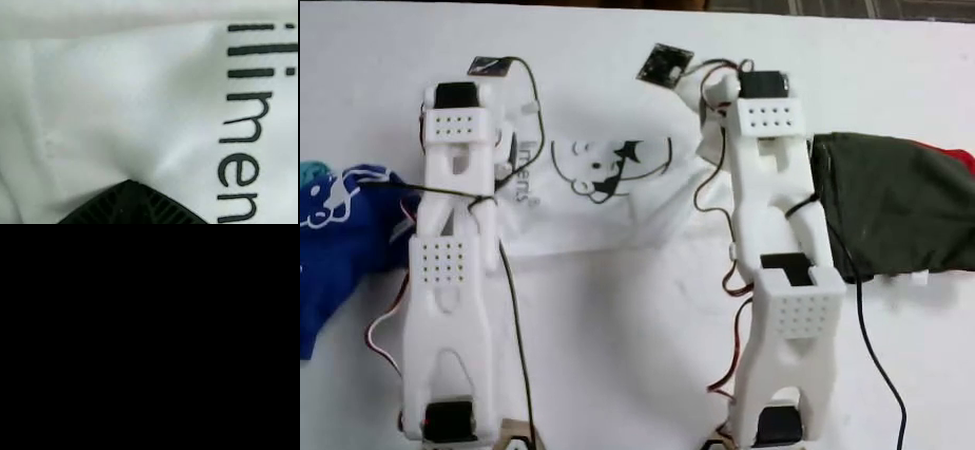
For this image, determine the depth of the surface at (252, 65). Tell me briefly. Answer: Close to 140 mm.
i need the depth for the white shirt at (139, 93)
Tell me briefly. Answer: 136 mm or so.
What distance separates the surface at (145, 64) from the camera? Answer in a sentence. Answer: It's roughly 135 mm from the lens.
please estimate depth for the surface at (80, 54)
Tell me briefly. Answer: Estimated at 130 mm.
Which is at a greater distance from the camera, the surface at (16, 150) or the surface at (222, 139)? Answer in a sentence. Answer: The farther one is the surface at (222, 139).
